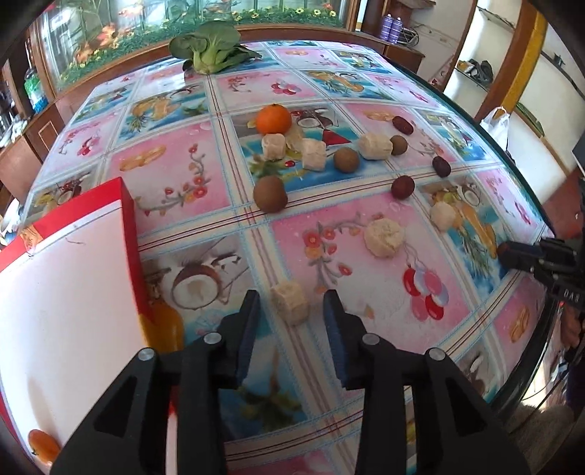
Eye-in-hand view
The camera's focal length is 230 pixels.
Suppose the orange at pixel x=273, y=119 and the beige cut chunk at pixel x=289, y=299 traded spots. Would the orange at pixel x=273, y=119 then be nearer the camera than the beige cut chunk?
yes
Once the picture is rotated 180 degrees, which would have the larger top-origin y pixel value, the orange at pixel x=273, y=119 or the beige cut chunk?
the orange
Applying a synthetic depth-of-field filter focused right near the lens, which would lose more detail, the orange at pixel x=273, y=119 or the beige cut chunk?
the orange
